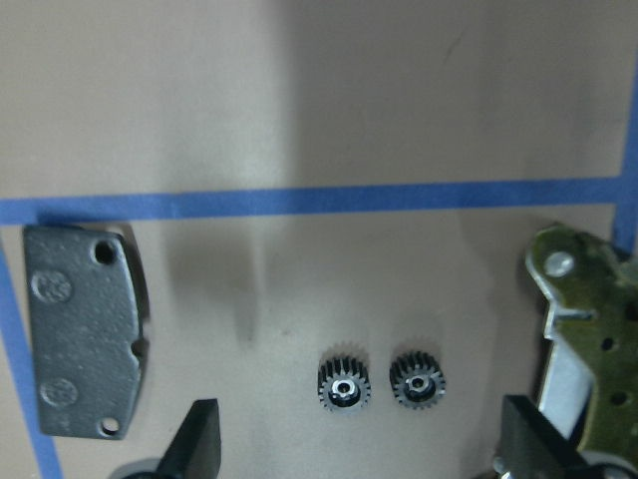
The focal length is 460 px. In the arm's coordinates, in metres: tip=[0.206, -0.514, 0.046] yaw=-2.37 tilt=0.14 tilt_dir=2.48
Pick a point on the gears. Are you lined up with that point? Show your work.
Gears: at (344, 380)
Where the gripper would land: (351, 365)
Error right in the image: about -0.003 m
Error up in the image: about -0.006 m
Image right, in the arm's axes = (cos(yaw), sin(yaw)) = (cos(-2.37), sin(-2.37)) = (-0.717, -0.697)
Image up, in the arm's axes = (-sin(yaw), cos(yaw)) = (0.697, -0.717)
Move = error right * image right + error up * image up = -0.003 * (-0.717, -0.697) + (-0.006) * (0.697, -0.717) = (-0.002, 0.006) m
Goal = tip + move = (0.206, -0.514) + (-0.002, 0.006) = (0.204, -0.508) m
Length of the move = sqrt((-0.002)^2 + 0.006^2) = 0.006 m
Lined up (within 0.02 m)? 0.006 < 0.02, so yes
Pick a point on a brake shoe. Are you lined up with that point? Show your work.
Brake shoe: at (587, 340)
Where the gripper would land: (351, 365)
Error right in the image: about 0.087 m
Error up in the image: about 0.014 m
Image right, in the arm's axes = (cos(yaw), sin(yaw)) = (cos(-2.37), sin(-2.37)) = (-0.717, -0.697)
Image up, in the arm's axes = (-sin(yaw), cos(yaw)) = (0.697, -0.717)
Move = error right * image right + error up * image up = 0.087 * (-0.717, -0.697) + 0.014 * (0.697, -0.717) = (-0.053, -0.071) m
Goal = tip + move = (0.206, -0.514) + (-0.053, -0.071) = (0.153, -0.585) m
Length of the move = sqrt((-0.053)^2 + (-0.071)^2) = 0.089 m
Lined up (within 0.02 m)? 0.089 >= 0.02, so no
